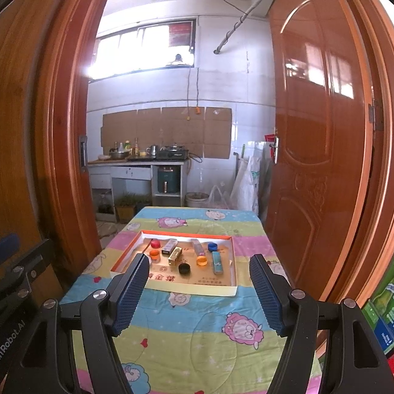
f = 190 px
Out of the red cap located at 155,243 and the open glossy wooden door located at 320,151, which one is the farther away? open glossy wooden door
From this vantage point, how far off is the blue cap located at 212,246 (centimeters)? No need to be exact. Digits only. 56
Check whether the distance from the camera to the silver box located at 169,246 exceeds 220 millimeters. yes
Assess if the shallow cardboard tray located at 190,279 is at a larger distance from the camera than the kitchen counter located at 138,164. no
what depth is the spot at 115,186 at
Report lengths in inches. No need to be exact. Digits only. 82
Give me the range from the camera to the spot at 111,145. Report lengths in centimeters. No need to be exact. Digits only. 237
